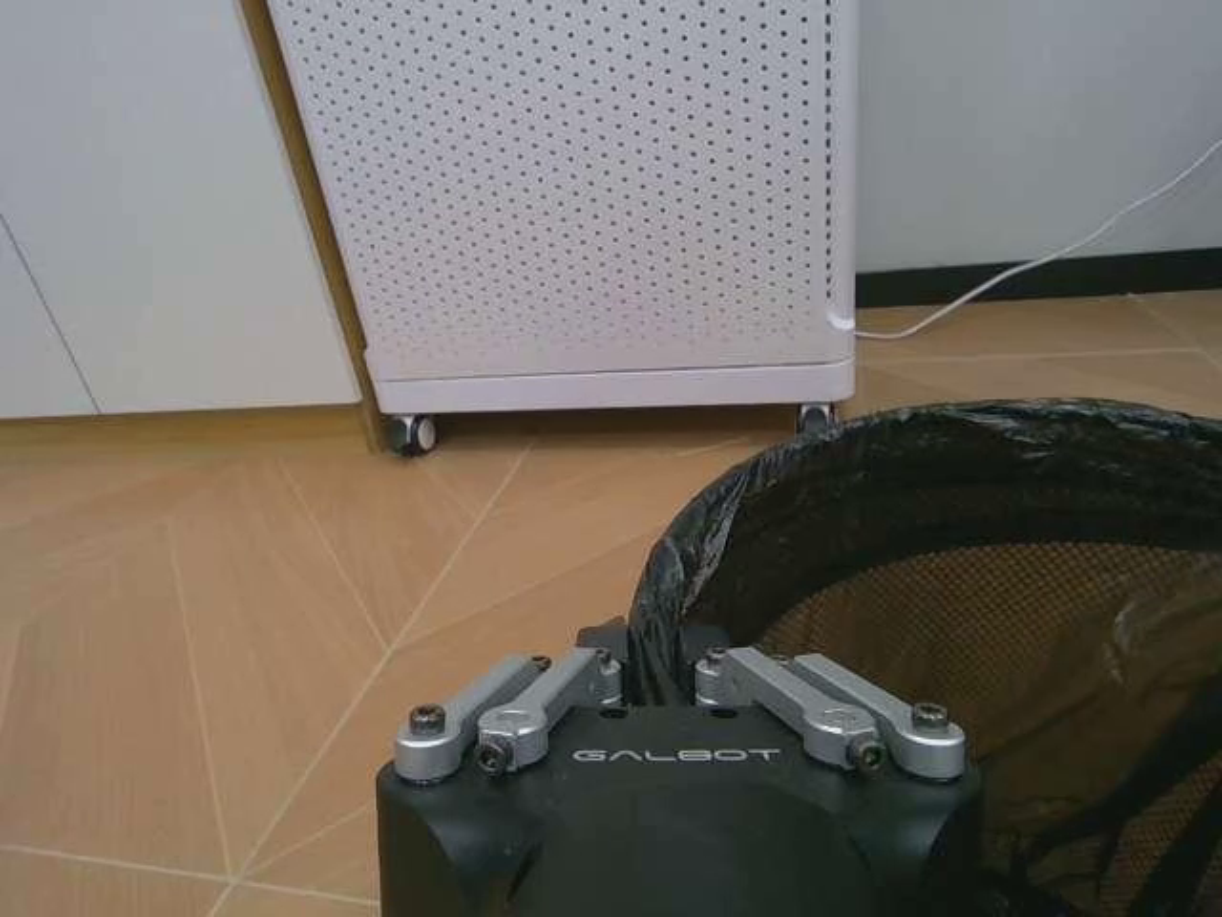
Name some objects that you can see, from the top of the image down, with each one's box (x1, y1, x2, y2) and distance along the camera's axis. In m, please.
white perforated metal cart: [271, 0, 857, 416]; 0.738 m
white cabinet: [0, 0, 357, 413]; 0.819 m
white cabinet: [0, 224, 95, 418]; 0.989 m

